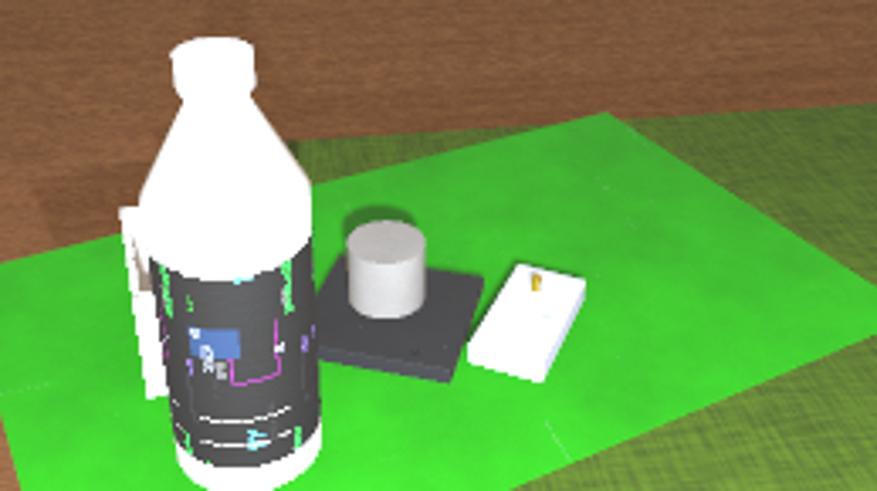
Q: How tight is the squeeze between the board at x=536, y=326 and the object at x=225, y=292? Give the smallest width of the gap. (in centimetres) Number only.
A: 8.5
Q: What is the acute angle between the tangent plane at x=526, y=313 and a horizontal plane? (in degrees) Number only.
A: 1
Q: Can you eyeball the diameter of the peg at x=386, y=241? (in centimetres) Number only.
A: 4.2
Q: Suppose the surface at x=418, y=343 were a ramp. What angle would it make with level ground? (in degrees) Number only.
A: 1
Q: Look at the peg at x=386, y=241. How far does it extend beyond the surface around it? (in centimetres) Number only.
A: 3.5
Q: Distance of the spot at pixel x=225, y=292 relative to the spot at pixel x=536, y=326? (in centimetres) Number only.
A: 19.6
